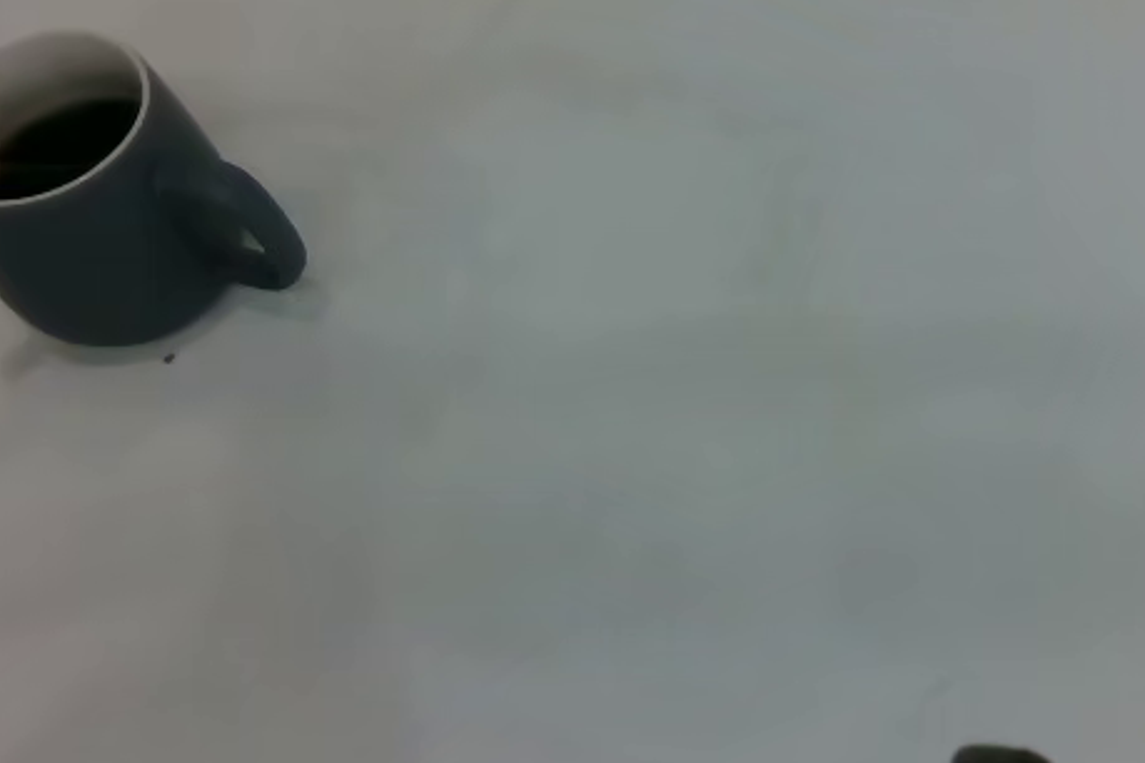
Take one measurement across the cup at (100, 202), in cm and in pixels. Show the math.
Real size ≈ 9.2 cm
Opposite edges: (0, 297), (191, 118)
Apparent size = √((191 − 0)² + (297 − 118)²) = 262 px
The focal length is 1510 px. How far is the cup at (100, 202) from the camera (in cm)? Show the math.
Distance from the camera = focal length × real size / apparent size = 1510 × 9.2 / 262 = 53.0 cm
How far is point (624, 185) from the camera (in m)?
0.587
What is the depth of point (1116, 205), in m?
0.574
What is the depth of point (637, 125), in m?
0.602
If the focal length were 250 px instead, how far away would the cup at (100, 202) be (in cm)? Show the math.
Distance from the camera = focal length × real size / apparent size = 250 × 9.2 / 262 = 8.8 cm
